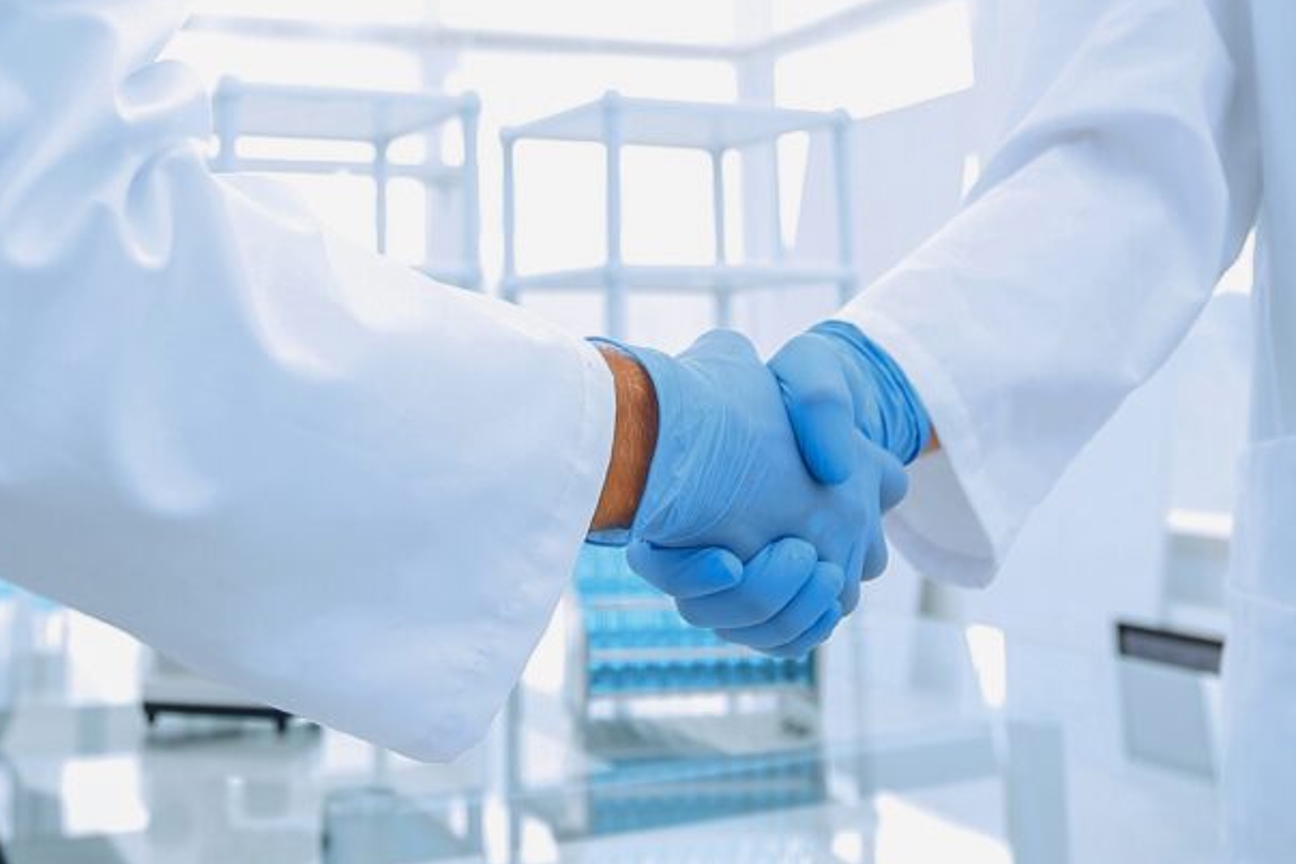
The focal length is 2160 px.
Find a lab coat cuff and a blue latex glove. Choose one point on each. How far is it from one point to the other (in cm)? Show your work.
Lab coat cuff: at (531, 573), depth ≈ 77.9 cm
Blue latex glove: at (835, 449), depth ≈ 88.3 cm
Difference across the image ≈ 12.0 cm
Depth difference = 88.3 - 77.9 = 10.4 cm
Distance = sqrt(difference across the image^2 + depth difference^2) = sqrt(12.0^2 + 10.4^2) = 15.9 cm
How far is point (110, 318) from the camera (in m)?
0.70
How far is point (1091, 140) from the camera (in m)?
1.00
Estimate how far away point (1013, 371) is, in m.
0.96
